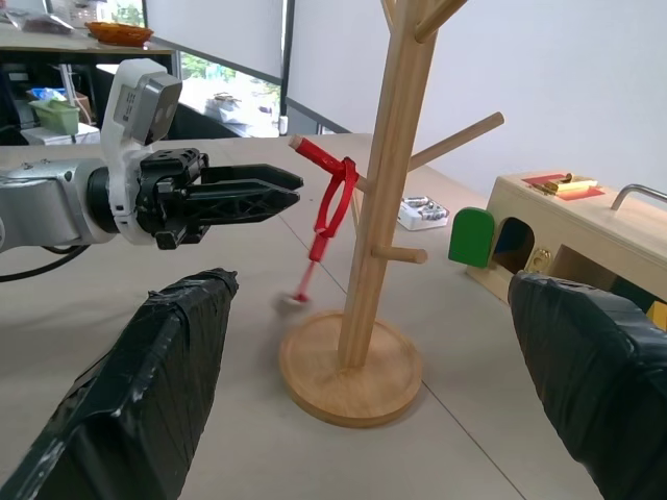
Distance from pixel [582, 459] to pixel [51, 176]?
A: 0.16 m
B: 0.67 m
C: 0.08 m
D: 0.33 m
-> D
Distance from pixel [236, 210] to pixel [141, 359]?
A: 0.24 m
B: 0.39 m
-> A
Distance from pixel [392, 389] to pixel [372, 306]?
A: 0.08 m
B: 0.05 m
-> A
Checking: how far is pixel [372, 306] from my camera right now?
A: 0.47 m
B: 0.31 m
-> B
